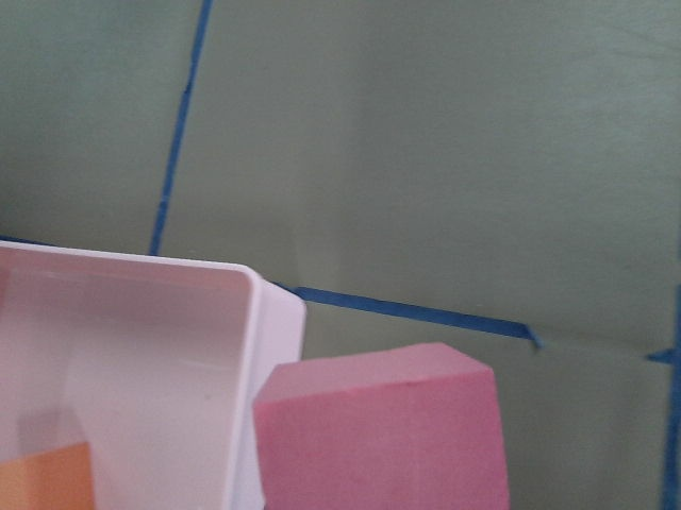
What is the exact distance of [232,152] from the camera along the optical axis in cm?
41.9

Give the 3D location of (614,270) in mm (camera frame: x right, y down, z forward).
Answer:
(176, 11, 317)

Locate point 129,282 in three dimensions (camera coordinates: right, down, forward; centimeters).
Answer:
(-18.3, 2.5, 42.4)

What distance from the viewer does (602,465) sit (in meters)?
0.301

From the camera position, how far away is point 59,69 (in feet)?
1.639

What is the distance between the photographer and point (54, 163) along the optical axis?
0.479 metres

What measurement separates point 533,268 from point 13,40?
57.5cm

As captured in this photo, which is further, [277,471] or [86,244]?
[86,244]

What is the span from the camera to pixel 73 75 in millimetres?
491

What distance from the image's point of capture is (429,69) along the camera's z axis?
0.378 m

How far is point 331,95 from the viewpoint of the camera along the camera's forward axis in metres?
0.400

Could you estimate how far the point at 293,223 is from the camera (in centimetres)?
39.1

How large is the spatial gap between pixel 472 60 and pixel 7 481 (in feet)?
1.497

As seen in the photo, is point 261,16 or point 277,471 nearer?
point 277,471

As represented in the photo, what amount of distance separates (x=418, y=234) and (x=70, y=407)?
1.081ft

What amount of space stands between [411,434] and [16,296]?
46.1cm

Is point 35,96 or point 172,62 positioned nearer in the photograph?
point 172,62

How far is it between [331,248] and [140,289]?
0.565 feet

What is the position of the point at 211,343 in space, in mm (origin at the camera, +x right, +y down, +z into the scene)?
(-104, 72, 391)

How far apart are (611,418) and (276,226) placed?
0.878ft

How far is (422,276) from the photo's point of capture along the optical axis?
353mm

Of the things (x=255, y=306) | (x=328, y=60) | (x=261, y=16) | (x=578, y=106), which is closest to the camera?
(x=255, y=306)

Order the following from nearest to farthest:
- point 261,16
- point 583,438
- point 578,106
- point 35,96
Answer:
point 583,438 → point 578,106 → point 261,16 → point 35,96
